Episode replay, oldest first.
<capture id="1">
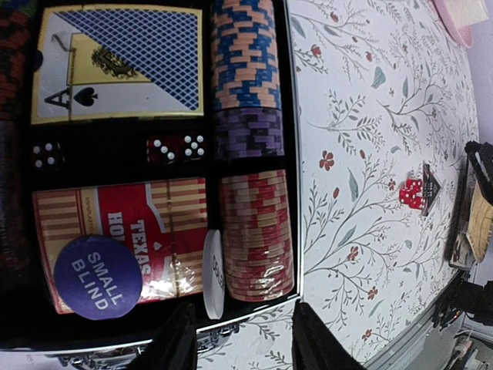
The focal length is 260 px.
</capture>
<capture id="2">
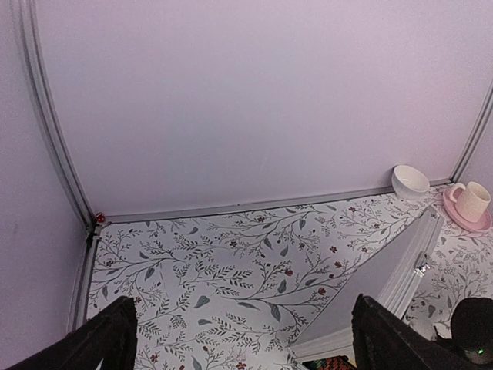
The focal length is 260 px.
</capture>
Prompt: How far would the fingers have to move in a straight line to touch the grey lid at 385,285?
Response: The distance from the fingertips to the grey lid at 385,285 is 18.8 cm.

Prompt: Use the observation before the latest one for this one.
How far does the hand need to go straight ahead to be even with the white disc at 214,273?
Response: Counting only the direction the gripper points, the white disc at 214,273 is ahead of the jaw tips by 2.7 cm.

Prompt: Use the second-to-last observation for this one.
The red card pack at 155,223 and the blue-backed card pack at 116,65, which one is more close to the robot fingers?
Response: Weighing the red card pack at 155,223 against the blue-backed card pack at 116,65, the one closer to the hand is the red card pack.

